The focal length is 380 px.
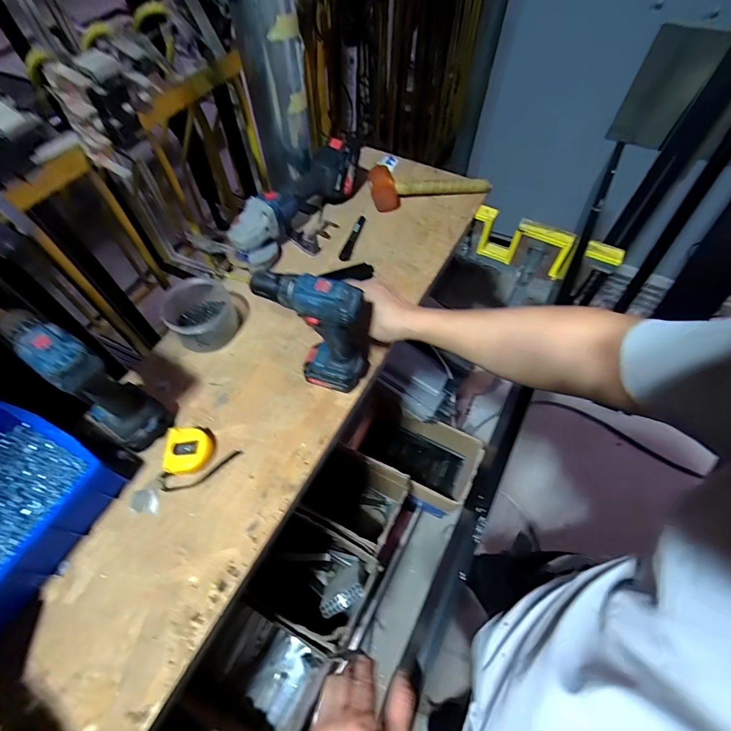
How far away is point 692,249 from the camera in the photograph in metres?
1.46

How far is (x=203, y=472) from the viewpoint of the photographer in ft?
1.86

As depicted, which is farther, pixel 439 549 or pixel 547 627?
pixel 439 549

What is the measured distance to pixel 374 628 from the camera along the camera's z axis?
119.8 cm

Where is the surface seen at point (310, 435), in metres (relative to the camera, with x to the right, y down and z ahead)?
(-0.087, 0.111, 0.604)

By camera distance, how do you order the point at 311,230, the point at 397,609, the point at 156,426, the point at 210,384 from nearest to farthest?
the point at 156,426
the point at 210,384
the point at 311,230
the point at 397,609

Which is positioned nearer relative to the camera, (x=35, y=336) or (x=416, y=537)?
(x=35, y=336)

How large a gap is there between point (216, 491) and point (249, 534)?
0.264 ft

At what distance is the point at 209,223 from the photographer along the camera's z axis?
203.0 centimetres

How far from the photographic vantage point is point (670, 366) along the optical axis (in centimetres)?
31.9

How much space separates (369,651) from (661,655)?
1.18 meters

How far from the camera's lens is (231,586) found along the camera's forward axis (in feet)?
1.62

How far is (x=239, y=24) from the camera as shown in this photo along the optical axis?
2.230 feet

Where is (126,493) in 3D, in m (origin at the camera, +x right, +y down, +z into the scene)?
(-0.350, 0.187, 0.558)

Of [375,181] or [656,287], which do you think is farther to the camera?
[656,287]

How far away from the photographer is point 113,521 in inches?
21.17

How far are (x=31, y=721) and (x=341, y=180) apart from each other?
0.97 m

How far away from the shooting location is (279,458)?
58.3 centimetres

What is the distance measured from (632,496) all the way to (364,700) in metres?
1.46

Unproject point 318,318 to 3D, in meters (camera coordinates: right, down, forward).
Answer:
(-0.063, -0.063, 0.511)

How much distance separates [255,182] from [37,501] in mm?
953

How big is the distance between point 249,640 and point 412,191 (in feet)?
3.80

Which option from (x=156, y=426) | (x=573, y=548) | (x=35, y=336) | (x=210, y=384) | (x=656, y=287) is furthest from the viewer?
(x=656, y=287)
